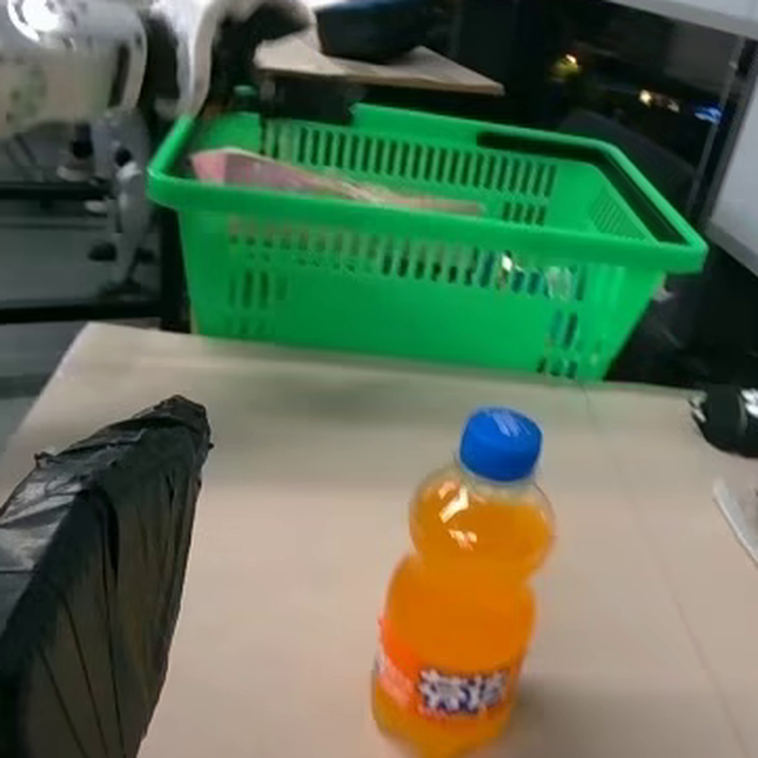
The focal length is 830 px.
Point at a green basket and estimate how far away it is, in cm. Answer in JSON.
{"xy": [538, 284], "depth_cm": 60.0}
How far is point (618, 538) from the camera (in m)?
0.473
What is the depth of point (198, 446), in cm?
9.9
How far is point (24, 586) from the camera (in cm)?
6.0
